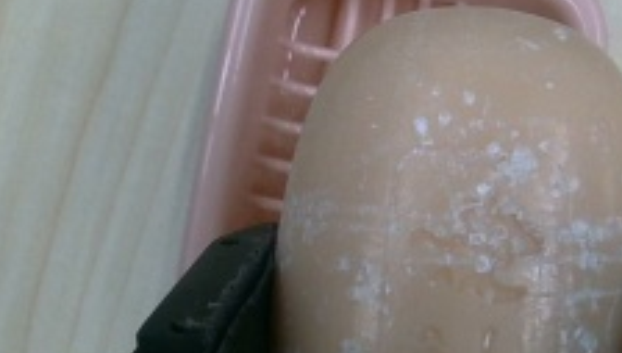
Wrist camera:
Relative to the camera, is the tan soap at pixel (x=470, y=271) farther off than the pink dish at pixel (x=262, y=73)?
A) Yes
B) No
B

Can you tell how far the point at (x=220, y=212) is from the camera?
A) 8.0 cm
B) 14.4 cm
B

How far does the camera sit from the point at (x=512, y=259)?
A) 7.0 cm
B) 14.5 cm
A

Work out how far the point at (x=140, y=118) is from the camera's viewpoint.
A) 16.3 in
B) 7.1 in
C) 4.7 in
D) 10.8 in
B

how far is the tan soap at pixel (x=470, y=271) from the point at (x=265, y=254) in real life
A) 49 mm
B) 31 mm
B

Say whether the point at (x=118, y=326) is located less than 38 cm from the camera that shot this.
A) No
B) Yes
B

